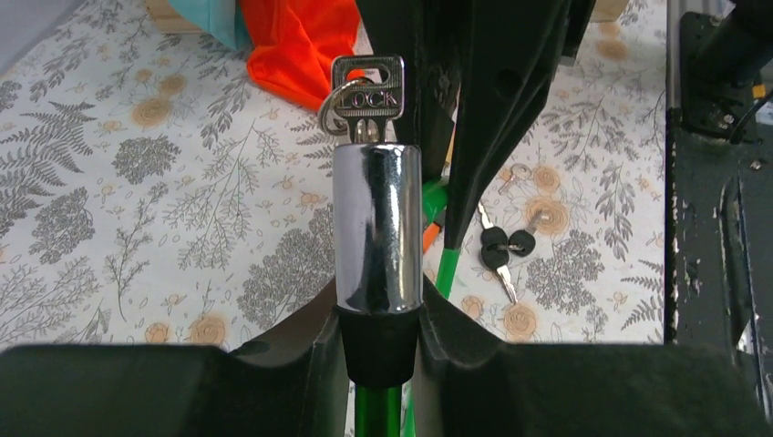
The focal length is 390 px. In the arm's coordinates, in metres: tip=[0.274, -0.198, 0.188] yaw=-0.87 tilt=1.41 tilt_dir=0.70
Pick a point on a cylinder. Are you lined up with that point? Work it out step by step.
Cylinder: pixel (376, 168)
Spot straight below the gripper: (382, 271)
Offset right in the picture: about -0.001 m
Offset up in the picture: about -0.007 m (measured parallel to the ground, though from here the point appears above the landing spot)
Picture right, in the arm's axes = (cos(yaw), sin(yaw)) = (cos(-0.87), sin(-0.87)) = (0.645, -0.764)
Picture up, in the arm's axes = (-sin(yaw), cos(yaw)) = (0.764, 0.645)
Move = offset right * picture right + offset up * picture up = -0.001 * (0.645, -0.764) + (-0.007) * (0.764, 0.645) = (-0.006, -0.004) m
New position = tip + move = (0.274, -0.198) + (-0.006, -0.004) = (0.268, -0.202) m
Distance to move = sqrt((-0.006)^2 + (-0.004)^2) = 0.007 m
Lined up (within 0.02 m)? 0.007 < 0.02, so yes
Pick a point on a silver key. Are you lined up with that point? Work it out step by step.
Silver key: pixel (371, 105)
Spot straight below the gripper: (382, 271)
Offset right in the picture: about -0.002 m
Offset up in the picture: about 0.013 m
Picture right, in the arm's axes = (cos(yaw), sin(yaw)) = (cos(-0.87), sin(-0.87)) = (0.645, -0.764)
Picture up, in the arm's axes = (-sin(yaw), cos(yaw)) = (0.764, 0.645)
Move = offset right * picture right + offset up * picture up = -0.002 * (0.645, -0.764) + 0.013 * (0.764, 0.645) = (0.009, 0.010) m
New position = tip + move = (0.274, -0.198) + (0.009, 0.010) = (0.283, -0.188) m
Distance to move = sqrt(0.009^2 + 0.010^2) = 0.013 m
Lined up (within 0.02 m)? 0.013 < 0.02, so yes
